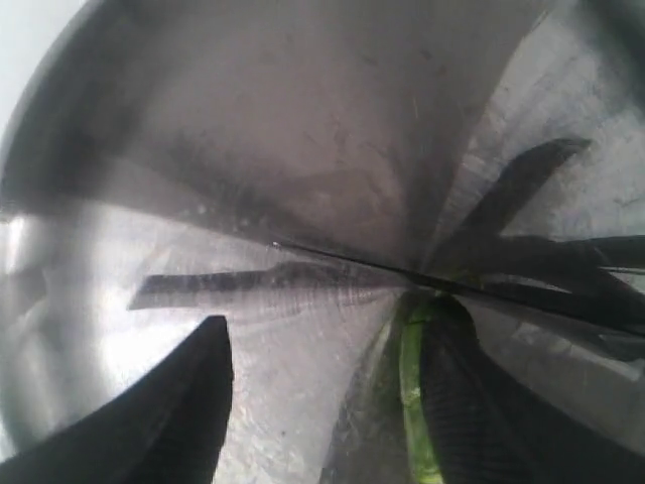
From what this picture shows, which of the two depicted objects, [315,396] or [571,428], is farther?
[315,396]

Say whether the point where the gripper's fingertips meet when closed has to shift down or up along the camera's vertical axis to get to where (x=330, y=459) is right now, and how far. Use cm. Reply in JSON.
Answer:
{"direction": "down", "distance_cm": 5.0}

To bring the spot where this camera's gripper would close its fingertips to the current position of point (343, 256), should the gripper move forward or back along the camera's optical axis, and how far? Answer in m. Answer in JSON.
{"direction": "forward", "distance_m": 0.047}

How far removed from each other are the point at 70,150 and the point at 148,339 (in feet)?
0.210

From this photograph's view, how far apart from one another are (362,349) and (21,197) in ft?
0.389

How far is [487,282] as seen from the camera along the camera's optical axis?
17.3 cm

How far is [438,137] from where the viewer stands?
0.167 meters

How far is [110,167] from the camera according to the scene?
0.512 feet

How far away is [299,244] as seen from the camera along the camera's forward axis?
16.5cm

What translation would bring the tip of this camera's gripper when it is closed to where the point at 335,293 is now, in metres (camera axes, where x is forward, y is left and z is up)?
(0.048, -0.003, 0.007)

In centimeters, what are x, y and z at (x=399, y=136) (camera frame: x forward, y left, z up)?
(16.6, -2.6, 2.8)

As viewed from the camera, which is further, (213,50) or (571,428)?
(213,50)

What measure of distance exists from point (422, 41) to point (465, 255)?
7.3cm

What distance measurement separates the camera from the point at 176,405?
79 millimetres

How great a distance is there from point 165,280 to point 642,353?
0.557 feet

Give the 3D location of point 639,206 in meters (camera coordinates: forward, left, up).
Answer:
(0.178, -0.113, 0.005)

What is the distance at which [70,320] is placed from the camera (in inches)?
6.21

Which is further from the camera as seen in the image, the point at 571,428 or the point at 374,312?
the point at 374,312

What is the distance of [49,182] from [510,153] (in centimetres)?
15.0

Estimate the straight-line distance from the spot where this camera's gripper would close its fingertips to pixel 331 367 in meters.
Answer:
0.053

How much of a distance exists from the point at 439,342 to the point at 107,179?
113 mm

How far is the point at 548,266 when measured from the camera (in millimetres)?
175

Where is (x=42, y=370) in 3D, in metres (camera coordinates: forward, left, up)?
(0.159, 0.088, -0.048)

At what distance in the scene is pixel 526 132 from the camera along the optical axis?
17.1 centimetres

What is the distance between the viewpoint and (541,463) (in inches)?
2.48
